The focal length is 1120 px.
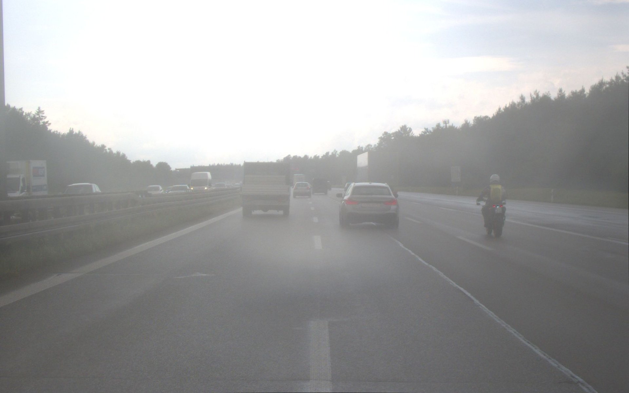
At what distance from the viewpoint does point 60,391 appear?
8266mm

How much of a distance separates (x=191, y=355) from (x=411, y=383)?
7.23 feet

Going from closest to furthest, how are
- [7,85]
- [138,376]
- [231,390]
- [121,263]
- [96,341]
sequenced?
[231,390], [138,376], [96,341], [121,263], [7,85]

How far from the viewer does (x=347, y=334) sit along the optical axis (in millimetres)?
11587

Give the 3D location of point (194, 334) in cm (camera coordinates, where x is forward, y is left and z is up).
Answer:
(1136, 119, -143)

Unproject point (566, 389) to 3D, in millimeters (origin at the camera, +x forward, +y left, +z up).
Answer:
(8421, -1909, -1470)

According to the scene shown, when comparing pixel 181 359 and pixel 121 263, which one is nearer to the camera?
pixel 181 359

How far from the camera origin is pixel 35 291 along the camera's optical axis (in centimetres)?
1545

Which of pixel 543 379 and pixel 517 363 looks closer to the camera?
pixel 543 379

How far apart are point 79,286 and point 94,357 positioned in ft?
22.9

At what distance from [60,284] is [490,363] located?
8890 millimetres

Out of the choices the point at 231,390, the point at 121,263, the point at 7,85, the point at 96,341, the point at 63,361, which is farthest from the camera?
the point at 7,85

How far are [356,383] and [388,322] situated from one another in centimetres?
368

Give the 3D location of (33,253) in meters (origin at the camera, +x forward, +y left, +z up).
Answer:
(20.58, 5.11, -1.11)

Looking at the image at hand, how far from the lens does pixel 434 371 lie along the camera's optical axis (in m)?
9.35

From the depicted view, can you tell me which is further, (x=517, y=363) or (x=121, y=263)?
(x=121, y=263)

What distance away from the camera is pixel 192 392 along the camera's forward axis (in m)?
8.24

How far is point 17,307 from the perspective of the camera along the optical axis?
13.7 metres

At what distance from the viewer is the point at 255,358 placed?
386 inches

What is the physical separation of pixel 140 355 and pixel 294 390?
231cm

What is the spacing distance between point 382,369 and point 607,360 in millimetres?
2156

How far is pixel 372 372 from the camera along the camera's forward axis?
9.14 m

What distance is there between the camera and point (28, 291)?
1595cm
